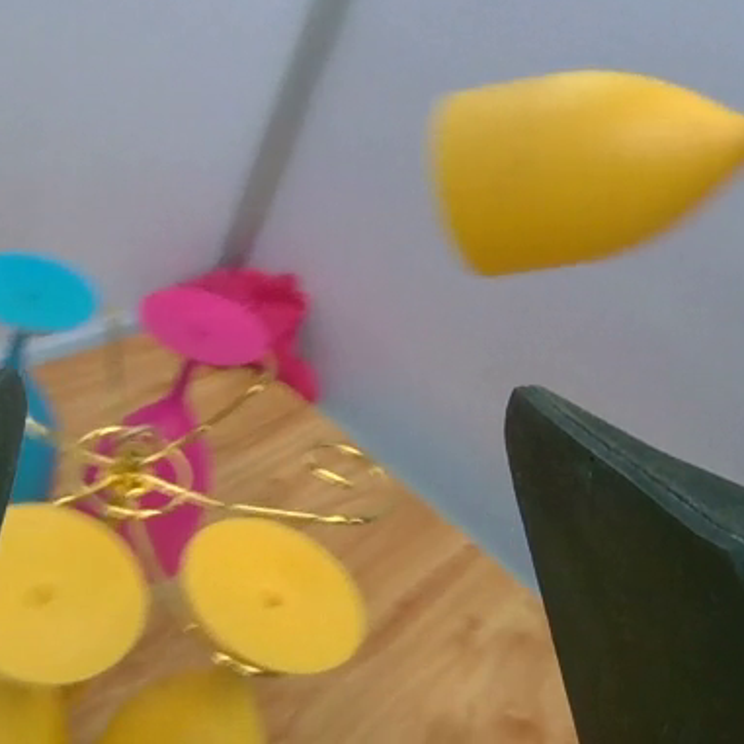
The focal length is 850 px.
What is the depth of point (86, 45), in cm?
77.4
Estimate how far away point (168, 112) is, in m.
0.908
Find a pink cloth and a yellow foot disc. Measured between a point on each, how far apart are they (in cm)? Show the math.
Pink cloth: pixel (268, 286), depth ~ 106.8 cm
Yellow foot disc: pixel (274, 596), depth ~ 32.2 cm
Difference across the image ~ 11.7 cm
Depth difference = 106.8 - 32.2 = 74.6 cm
Total distance = sqrt(difference across the image**2 + depth difference**2) = sqrt(11.7**2 + 74.6**2) = 75.5 cm
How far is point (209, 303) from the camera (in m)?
0.482
